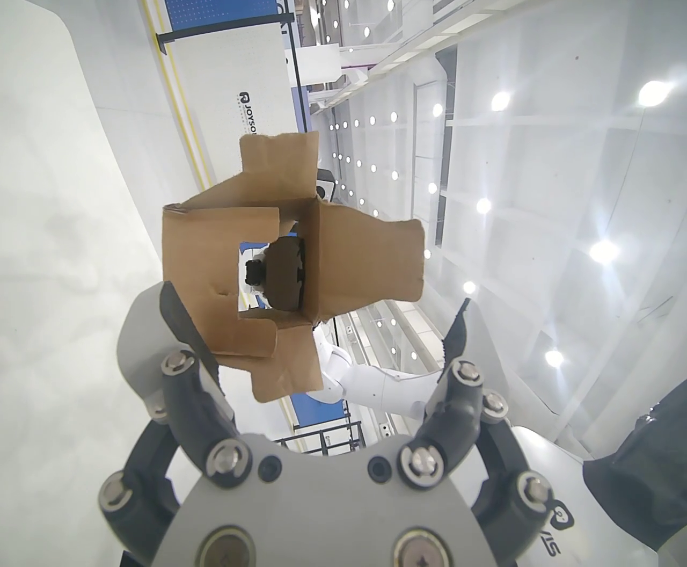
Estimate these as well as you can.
[request] Pixel 591,273 and the carton at 364,259: which one is nearer to the camera?
A: pixel 591,273 B: the carton at 364,259
[reply] B
[request] Between pixel 541,272 and pixel 74,418, which is nearer the lens?
A: pixel 541,272 B: pixel 74,418
[reply] B
[request] What distance is there between the table at 55,267 and the white wall panel at 251,80?
A: 2.83 m B: 4.39 m C: 1.83 m
[reply] A
[request] what depth is the table at 55,267 at
A: 0.27 m B: 0.14 m
[reply] A
[request] Which is at a greater distance from the camera, pixel 413,412 or pixel 355,176?
A: pixel 355,176 B: pixel 413,412
[reply] A
[request] Compare the depth of the white wall panel at 251,80 and pixel 569,265; which is closer to the camera?
A: the white wall panel at 251,80 B: pixel 569,265
[reply] A
